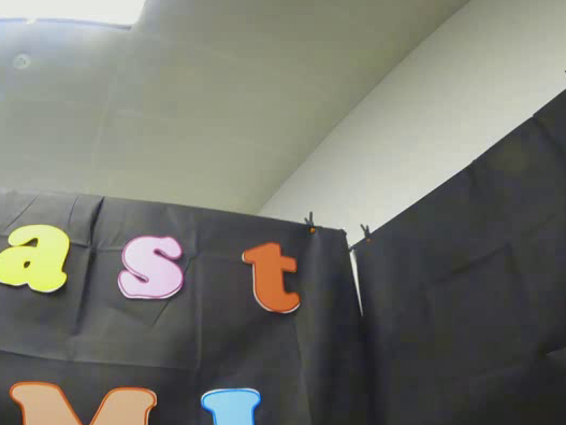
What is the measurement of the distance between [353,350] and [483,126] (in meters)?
1.211

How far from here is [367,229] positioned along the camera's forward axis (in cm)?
149.1

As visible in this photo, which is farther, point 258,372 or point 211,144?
point 211,144

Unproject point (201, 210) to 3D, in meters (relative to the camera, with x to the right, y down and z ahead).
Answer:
(-0.275, -0.015, 1.204)

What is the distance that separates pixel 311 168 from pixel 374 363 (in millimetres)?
1641

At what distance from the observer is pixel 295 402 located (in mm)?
814

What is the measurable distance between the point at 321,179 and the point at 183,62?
1154mm

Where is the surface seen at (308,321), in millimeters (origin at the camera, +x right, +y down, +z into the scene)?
(85, 368, 1038)

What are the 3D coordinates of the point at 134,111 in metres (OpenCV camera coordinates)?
(-0.832, -0.751, 1.959)

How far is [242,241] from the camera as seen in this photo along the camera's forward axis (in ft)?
3.835

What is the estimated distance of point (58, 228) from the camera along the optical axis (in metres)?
0.909

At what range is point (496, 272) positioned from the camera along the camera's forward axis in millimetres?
905

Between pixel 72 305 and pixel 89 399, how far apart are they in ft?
0.950

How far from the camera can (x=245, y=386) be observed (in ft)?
2.587

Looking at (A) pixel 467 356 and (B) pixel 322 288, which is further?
(B) pixel 322 288

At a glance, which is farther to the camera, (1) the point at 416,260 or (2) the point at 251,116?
(2) the point at 251,116

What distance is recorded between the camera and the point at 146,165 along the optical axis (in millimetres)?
2309

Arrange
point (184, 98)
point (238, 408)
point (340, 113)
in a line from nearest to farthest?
1. point (238, 408)
2. point (184, 98)
3. point (340, 113)

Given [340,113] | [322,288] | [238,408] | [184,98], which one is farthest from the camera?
[340,113]

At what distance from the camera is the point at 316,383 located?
0.885 meters

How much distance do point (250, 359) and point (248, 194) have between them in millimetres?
2057

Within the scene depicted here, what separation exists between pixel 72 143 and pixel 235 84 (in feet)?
3.543

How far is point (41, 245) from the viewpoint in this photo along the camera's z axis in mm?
838
